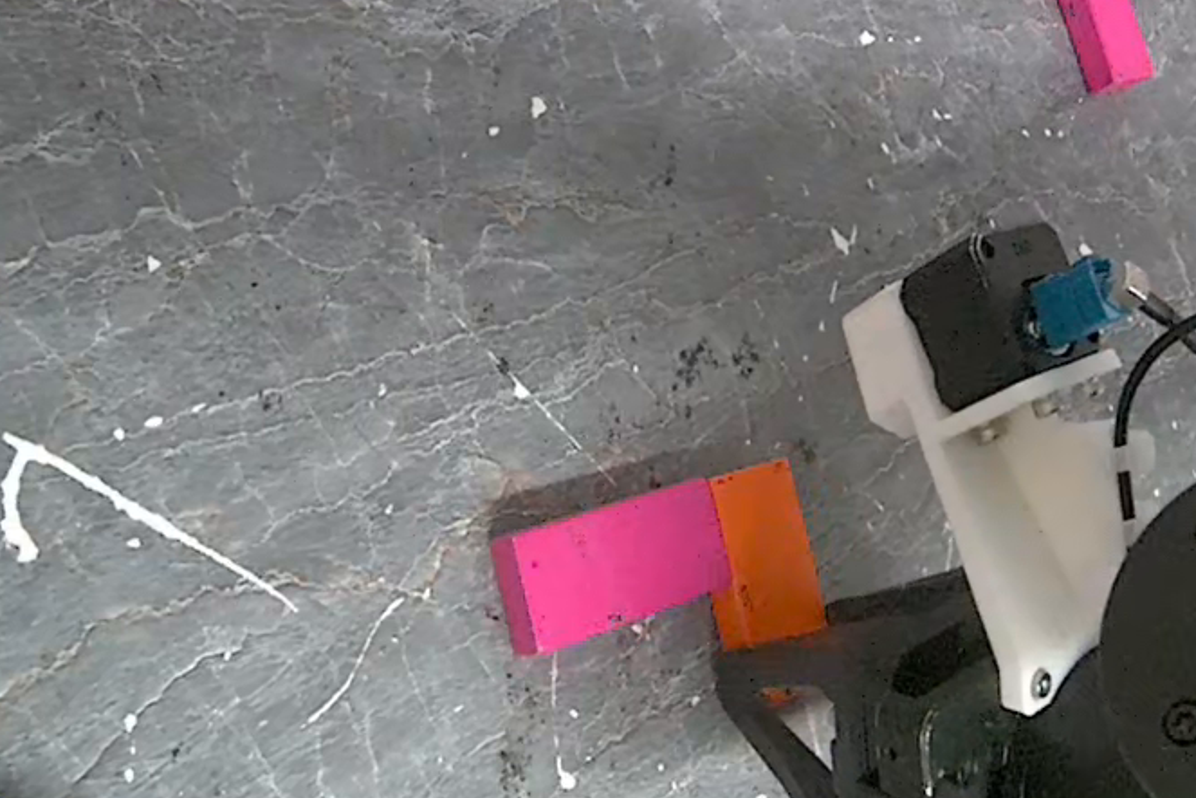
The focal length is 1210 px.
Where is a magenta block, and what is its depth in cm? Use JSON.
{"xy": [617, 566], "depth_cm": 31.1}
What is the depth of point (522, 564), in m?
0.296
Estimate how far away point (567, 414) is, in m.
0.329
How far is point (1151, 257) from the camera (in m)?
0.500
